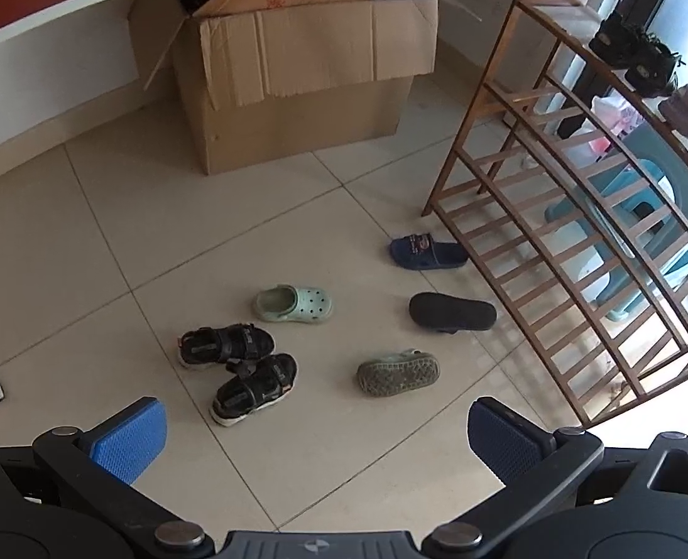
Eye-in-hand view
### Distance of the soft mint green clog near (294, 304) from the lens?
about 100.9 centimeters

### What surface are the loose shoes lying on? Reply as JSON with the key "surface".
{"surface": "tiled floor"}

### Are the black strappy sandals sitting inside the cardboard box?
No, they're on the floor.

### How far away does the shiny pale floor tiles near (107, 252) sit from the point where this was shot?
about 107.1 centimeters

### From the camera's viewpoint, is the spot at pixel (680, 281) closer in than the wooden shoe rack near (526, 228)? Return a boolean.
false

### Tell me if the big brown cardboard box near (302, 83) is beyond 50 centimeters from the camera. Return a boolean.
true

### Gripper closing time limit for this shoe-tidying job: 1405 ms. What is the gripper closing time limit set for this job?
1405 ms

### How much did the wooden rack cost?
I can't tell the rack's price from a photo.

